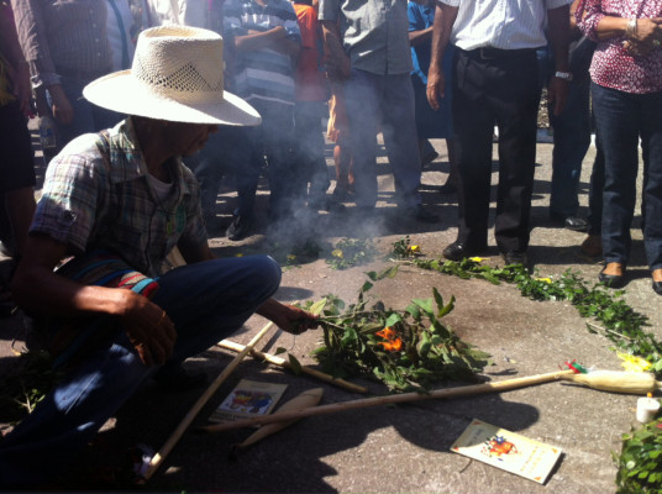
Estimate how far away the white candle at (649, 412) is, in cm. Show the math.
Edge pixels: (645, 397), (645, 423)
True size ≈ 11.2 cm
Size in the image = 423 - 397 = 26 px
Focal length ≈ 670 px
Depth = focal length × true size / size in the image = 670 × 11.2 / 26 = 288.6 cm
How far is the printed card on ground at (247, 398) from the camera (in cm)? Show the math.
Edge pixels: (208, 420), (287, 385)
True size ≈ 39.2 cm
Size in the image = √((287 - 208)² + (420 - 385)²) = 86 px
Depth = focal length × true size / size in the image = 670 × 39.2 / 86 = 305.4 cm
